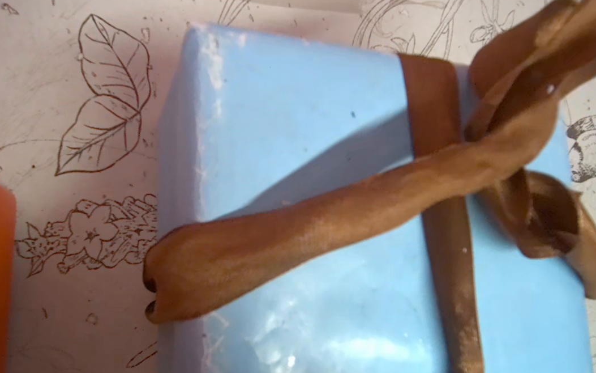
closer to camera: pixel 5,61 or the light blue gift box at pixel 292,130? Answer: the light blue gift box at pixel 292,130
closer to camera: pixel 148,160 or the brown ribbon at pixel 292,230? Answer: the brown ribbon at pixel 292,230
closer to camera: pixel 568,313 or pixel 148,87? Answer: pixel 568,313
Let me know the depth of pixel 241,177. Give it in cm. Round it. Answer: 9 cm
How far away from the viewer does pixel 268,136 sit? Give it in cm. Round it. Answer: 10 cm
